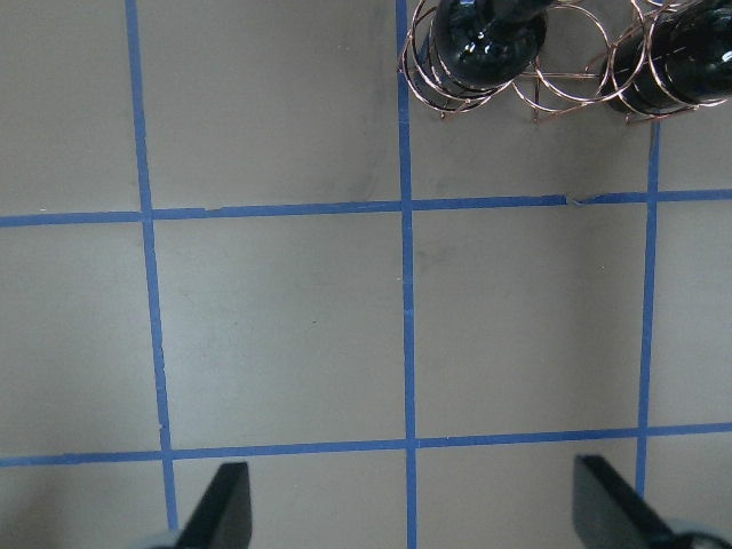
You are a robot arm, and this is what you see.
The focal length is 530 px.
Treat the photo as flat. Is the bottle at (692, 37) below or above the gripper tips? Above.
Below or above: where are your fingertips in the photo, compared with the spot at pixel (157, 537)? Above.
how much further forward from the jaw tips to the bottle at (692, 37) 21.1 cm forward.
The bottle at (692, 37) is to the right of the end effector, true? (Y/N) Y
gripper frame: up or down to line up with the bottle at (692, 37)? Up.
